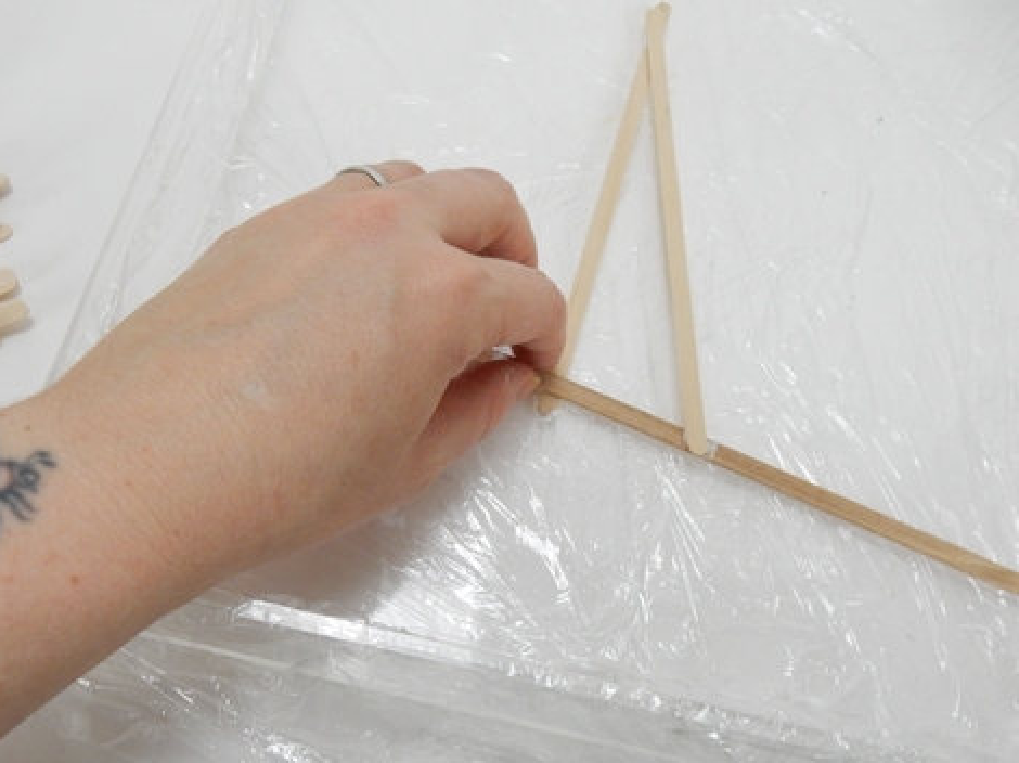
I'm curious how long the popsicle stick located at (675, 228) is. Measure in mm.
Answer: Roughly 128 mm at its longest.
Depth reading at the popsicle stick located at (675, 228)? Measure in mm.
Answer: 409 mm from the camera.
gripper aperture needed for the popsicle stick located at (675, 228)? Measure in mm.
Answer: Close to 5 mm.
